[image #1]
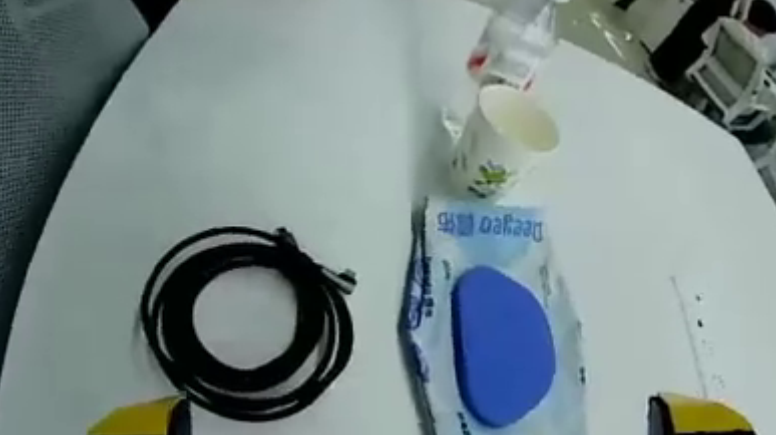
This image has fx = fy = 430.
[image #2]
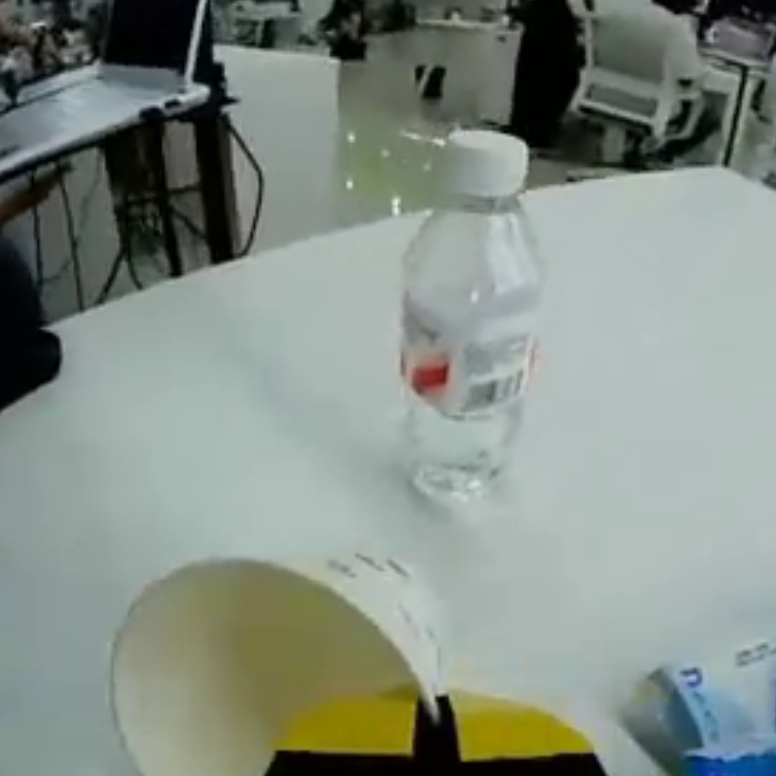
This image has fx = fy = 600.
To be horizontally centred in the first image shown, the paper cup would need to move left.
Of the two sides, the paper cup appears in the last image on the left.
